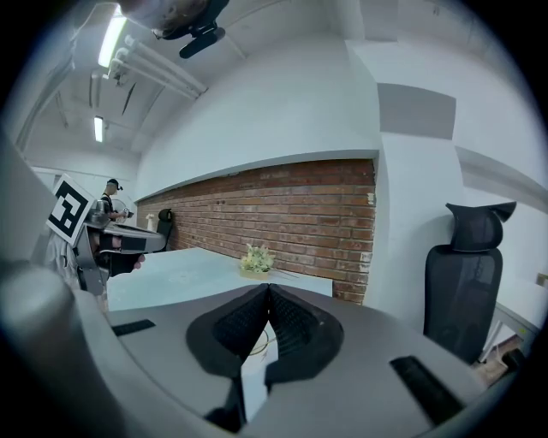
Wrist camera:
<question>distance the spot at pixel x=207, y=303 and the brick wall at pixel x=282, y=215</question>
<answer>It's about 29.3 in.</answer>
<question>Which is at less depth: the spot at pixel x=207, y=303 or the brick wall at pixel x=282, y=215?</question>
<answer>I'd say the spot at pixel x=207, y=303.</answer>
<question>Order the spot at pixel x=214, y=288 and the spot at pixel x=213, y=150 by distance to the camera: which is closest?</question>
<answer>The spot at pixel x=214, y=288 is closest.</answer>
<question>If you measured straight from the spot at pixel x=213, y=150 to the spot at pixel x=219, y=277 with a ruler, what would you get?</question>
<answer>The distance is about 37.9 in.</answer>
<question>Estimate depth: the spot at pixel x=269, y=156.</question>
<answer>It's roughly 27.8 in from the lens.</answer>
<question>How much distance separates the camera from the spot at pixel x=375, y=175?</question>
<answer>The depth is 21.8 in.</answer>
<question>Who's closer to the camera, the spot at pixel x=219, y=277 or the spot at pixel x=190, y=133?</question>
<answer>The spot at pixel x=219, y=277 is closest.</answer>
